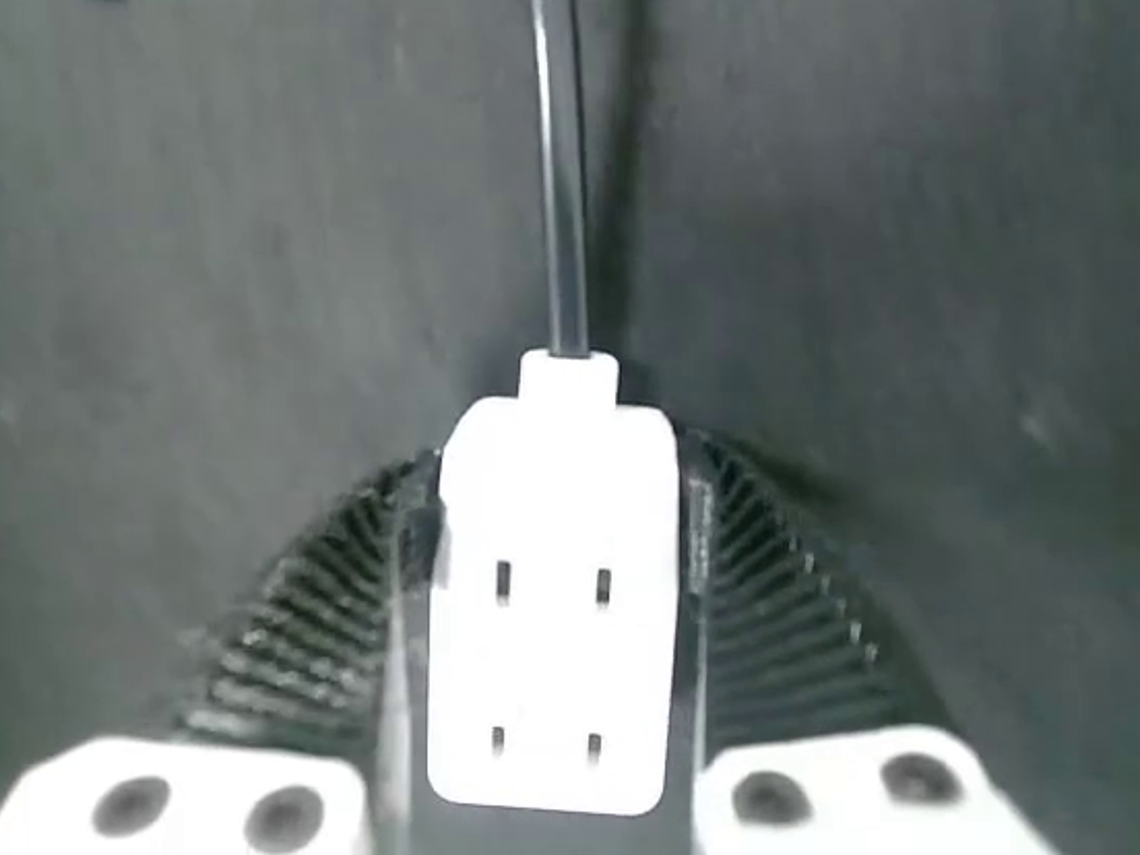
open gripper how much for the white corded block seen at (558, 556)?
Approx. 2.9cm
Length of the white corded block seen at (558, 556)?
Approx. 5.9cm
